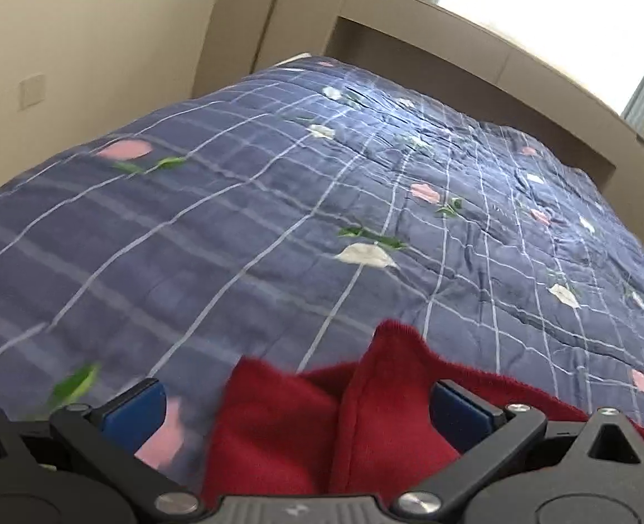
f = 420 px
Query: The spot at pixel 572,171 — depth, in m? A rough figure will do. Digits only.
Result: 1.10
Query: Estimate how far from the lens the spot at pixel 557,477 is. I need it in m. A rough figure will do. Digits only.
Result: 0.06
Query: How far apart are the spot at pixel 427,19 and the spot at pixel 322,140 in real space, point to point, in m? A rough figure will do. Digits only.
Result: 1.29
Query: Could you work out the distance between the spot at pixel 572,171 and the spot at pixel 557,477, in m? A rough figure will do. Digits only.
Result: 1.32
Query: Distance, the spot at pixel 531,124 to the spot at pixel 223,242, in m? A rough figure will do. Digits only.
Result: 1.76
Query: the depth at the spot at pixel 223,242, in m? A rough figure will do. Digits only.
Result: 0.29
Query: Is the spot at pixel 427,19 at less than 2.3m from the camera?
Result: yes
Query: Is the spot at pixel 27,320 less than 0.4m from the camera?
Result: yes
